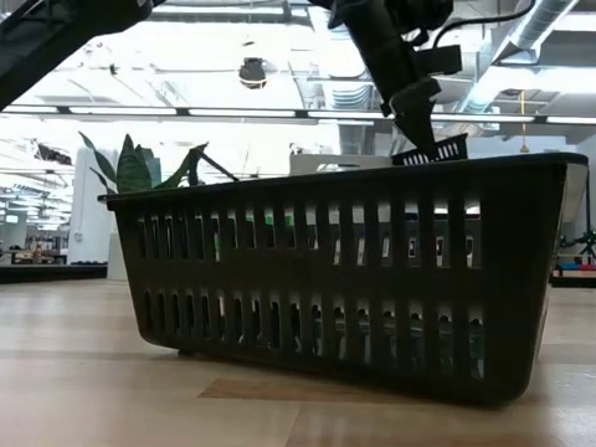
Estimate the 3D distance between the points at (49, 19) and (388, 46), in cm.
35.2
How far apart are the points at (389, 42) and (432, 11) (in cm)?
7.8
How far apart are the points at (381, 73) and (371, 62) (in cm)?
1.8
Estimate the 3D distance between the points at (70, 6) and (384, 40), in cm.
32.8
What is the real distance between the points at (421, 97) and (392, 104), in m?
0.031
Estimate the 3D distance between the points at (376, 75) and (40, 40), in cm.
35.1
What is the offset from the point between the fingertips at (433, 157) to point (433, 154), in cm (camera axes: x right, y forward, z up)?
-0.1, -0.6, 0.2
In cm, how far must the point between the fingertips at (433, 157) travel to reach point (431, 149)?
1.4
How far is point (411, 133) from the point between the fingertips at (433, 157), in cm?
4.9
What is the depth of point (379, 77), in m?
0.498
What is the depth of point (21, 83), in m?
0.413
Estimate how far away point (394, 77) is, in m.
0.490
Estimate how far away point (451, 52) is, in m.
0.484
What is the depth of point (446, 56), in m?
0.485
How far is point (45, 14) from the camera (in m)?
0.400
